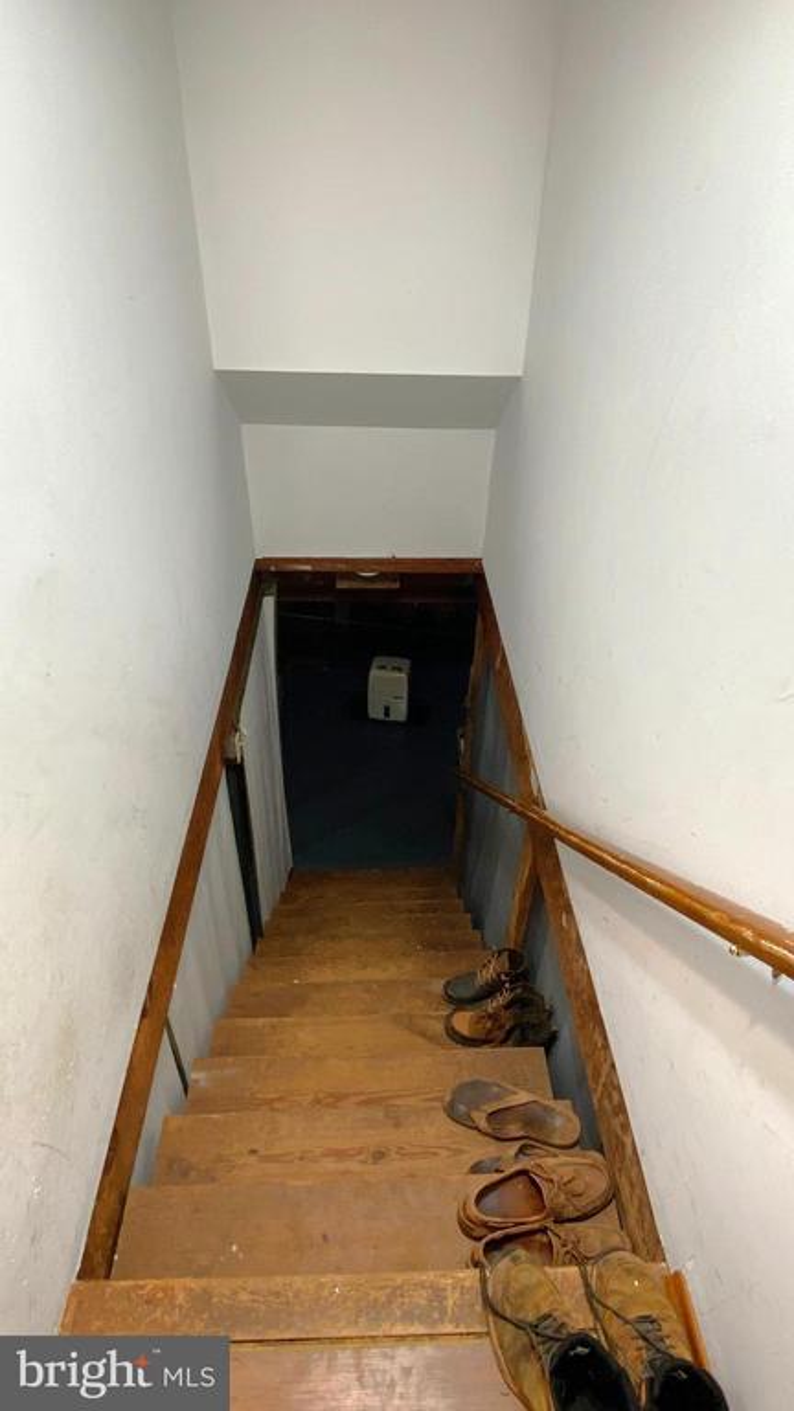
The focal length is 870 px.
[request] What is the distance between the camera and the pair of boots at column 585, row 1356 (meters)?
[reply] 1.026 meters
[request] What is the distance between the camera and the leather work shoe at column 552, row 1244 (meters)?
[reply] 1.258 meters
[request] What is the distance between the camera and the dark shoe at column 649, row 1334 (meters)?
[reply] 1.071 meters
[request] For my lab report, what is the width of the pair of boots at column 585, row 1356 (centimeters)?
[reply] 20.8 centimeters
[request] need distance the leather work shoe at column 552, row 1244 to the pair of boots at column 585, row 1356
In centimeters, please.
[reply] 23.3 centimeters
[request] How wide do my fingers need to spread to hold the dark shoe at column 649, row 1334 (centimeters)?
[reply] 9.2 centimeters
